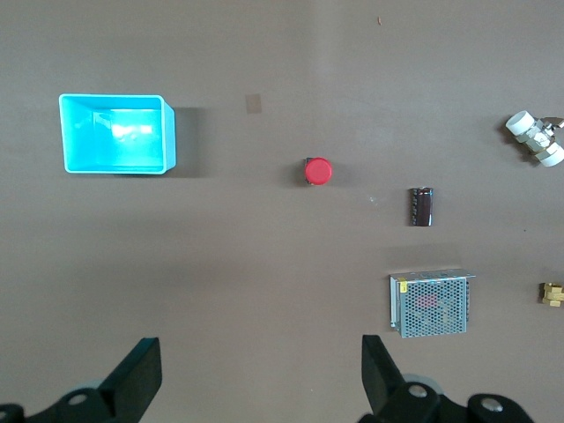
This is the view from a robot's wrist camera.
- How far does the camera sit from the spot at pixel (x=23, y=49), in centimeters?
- 52.1 centimeters
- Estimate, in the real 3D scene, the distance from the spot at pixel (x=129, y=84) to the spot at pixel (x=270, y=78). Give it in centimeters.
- 22.1 centimeters
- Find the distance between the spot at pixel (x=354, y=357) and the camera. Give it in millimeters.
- 610 millimeters
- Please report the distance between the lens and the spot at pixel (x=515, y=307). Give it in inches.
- 23.6 inches
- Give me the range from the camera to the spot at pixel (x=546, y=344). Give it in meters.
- 0.611 meters
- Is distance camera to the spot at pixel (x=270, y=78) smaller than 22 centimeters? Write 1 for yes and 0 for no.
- 0
